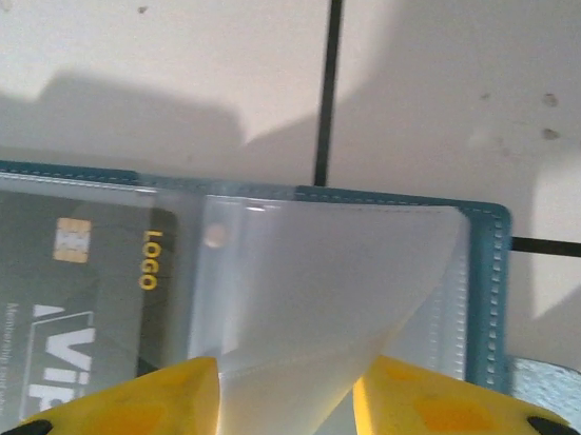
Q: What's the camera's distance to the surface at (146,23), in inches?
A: I'd estimate 4.7 inches.
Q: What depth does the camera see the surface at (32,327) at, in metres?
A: It's roughly 0.105 metres from the lens.
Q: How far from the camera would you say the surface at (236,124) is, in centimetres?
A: Looks like 11.8 centimetres.
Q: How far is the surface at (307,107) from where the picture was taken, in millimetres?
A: That's 118 millimetres.
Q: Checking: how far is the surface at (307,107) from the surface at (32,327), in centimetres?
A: About 9.4 centimetres apart.
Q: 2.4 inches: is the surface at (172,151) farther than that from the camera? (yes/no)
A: yes
